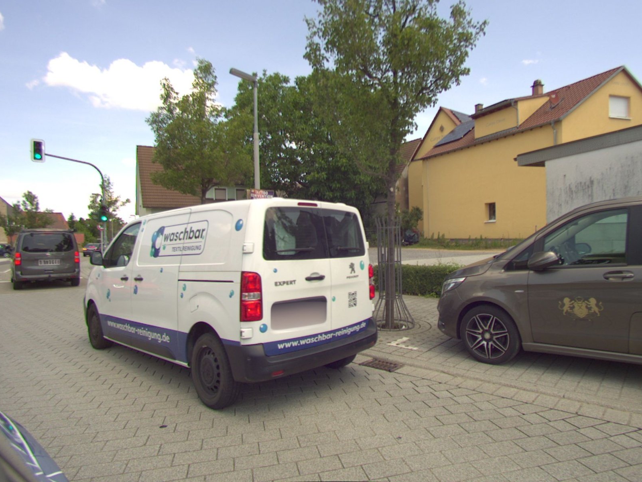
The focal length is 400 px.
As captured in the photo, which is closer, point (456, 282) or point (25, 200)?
point (456, 282)

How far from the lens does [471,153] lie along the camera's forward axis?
2644 cm

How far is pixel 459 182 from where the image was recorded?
1075 inches

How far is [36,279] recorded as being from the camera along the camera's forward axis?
13.0m

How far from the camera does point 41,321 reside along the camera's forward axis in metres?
8.32

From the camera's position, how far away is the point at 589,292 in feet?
12.9

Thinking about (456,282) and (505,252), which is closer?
(505,252)

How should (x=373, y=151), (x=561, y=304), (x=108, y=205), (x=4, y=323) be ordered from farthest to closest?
1. (x=108, y=205)
2. (x=4, y=323)
3. (x=373, y=151)
4. (x=561, y=304)

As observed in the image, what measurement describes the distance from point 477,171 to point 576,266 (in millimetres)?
23743

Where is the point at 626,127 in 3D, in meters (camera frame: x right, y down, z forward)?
(5.83, -2.09, 7.36)

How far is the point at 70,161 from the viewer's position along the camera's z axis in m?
21.0

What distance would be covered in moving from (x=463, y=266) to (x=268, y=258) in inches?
127

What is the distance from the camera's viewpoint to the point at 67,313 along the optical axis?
9229 millimetres

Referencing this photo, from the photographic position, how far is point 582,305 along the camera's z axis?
398cm

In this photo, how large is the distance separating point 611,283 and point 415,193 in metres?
36.1

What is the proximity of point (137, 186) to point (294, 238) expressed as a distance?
1588 inches

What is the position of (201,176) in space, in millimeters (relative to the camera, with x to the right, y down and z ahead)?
(-3369, -1771, 11521)

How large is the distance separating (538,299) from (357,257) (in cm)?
243

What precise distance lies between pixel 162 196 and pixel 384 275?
34.1 meters

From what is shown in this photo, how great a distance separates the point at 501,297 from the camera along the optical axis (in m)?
4.51

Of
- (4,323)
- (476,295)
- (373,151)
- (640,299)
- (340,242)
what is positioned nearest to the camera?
(340,242)

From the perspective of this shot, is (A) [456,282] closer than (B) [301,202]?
No

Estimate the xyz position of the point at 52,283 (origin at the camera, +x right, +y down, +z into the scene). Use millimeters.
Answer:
(-8573, 1324, 13225)
